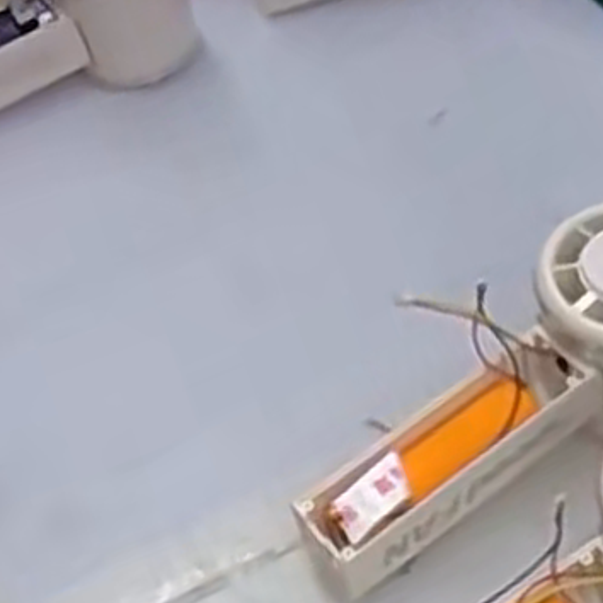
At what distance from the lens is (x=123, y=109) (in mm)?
523

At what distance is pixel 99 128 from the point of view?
0.514 m

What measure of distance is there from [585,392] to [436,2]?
9.84 inches

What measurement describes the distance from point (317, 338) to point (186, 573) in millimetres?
102

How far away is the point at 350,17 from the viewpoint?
0.559 metres

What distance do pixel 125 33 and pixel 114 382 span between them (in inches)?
6.69

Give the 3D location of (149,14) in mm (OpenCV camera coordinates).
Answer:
(-64, -120, 523)

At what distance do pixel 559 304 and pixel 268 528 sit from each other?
0.376 feet

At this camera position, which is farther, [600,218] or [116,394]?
[116,394]

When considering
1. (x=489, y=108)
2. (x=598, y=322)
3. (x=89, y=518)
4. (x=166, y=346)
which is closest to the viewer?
(x=598, y=322)

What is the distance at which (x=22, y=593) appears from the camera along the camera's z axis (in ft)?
1.270

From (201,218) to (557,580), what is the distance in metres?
0.211

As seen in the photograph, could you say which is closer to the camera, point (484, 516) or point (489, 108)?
point (484, 516)

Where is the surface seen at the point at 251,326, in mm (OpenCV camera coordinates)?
(-18, 9, 449)

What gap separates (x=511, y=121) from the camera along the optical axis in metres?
0.509

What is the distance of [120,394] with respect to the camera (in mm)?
430

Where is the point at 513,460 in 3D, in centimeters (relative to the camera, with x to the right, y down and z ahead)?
(6.4, 4.8, 37.4)

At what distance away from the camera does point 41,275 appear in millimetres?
465

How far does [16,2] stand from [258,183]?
13.0 centimetres

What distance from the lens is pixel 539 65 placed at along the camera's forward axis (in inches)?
20.61

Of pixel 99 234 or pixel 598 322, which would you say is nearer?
pixel 598 322

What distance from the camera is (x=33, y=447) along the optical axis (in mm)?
424

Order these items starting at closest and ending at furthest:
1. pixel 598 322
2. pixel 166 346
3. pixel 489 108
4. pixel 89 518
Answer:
pixel 598 322 → pixel 89 518 → pixel 166 346 → pixel 489 108
